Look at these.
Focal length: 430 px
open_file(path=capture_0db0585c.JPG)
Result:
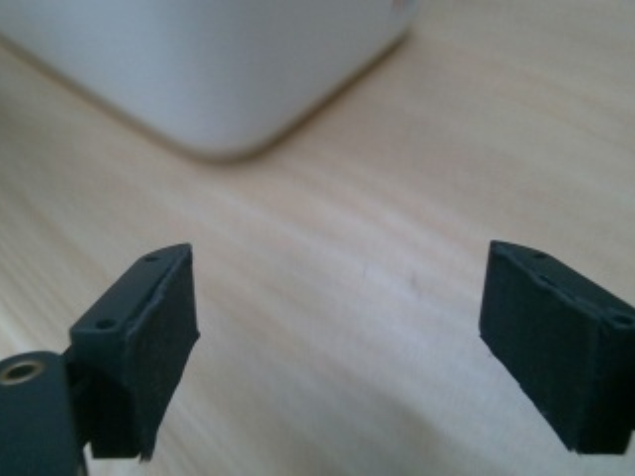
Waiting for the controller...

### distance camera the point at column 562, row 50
24.0 cm

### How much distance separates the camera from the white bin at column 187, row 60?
14.6 cm

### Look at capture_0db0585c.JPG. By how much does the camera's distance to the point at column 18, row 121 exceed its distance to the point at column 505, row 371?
6.9 cm

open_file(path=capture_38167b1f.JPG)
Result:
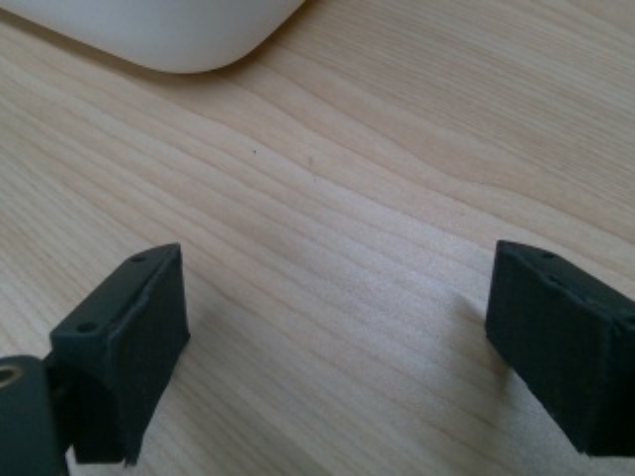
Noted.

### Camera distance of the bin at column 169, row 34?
13.2 cm

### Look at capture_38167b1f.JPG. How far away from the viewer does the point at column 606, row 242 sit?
12.2 cm

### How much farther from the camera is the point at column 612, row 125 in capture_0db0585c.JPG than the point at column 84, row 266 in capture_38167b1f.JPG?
9.1 cm

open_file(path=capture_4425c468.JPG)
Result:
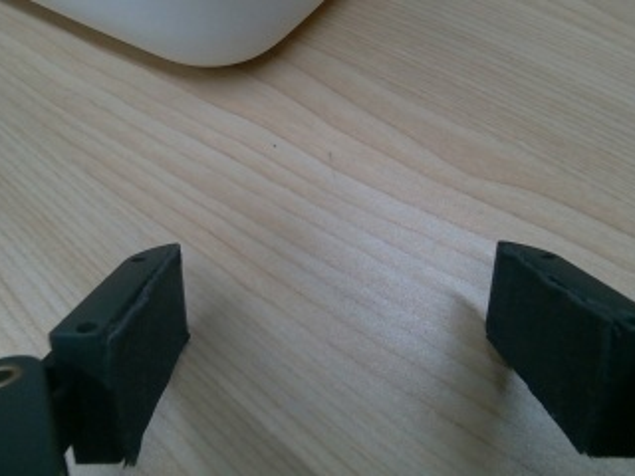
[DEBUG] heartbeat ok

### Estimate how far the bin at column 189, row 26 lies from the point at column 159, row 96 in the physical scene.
2.9 cm

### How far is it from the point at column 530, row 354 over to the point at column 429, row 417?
3.0 cm

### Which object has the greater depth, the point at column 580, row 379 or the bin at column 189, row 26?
The bin at column 189, row 26

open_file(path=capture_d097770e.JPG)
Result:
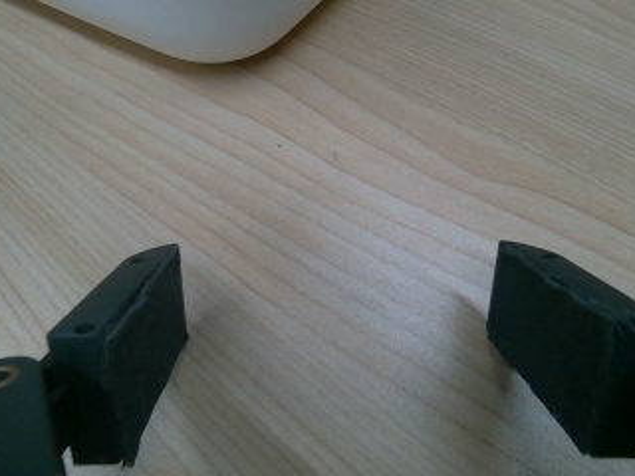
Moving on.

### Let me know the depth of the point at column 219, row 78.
14.9 cm

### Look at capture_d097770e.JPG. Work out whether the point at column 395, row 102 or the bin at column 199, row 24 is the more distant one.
The point at column 395, row 102

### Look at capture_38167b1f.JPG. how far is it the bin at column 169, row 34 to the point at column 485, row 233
11.2 cm

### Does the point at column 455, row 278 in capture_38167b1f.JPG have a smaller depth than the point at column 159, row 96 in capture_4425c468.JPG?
Yep

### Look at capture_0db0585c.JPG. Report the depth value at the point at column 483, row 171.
18.6 cm

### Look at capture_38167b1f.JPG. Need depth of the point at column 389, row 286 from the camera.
11.3 cm

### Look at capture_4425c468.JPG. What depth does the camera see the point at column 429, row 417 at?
9.8 cm

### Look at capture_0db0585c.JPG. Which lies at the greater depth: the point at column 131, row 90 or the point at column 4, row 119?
The point at column 4, row 119

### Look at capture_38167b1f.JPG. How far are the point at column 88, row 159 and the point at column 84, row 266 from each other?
3.7 cm

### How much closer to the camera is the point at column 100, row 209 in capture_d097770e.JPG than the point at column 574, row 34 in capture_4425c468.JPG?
4.5 cm

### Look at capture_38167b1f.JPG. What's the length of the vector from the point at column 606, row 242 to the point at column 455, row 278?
4.5 cm

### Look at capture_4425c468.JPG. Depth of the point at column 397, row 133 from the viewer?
13.9 cm

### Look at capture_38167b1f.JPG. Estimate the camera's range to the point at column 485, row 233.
12.2 cm

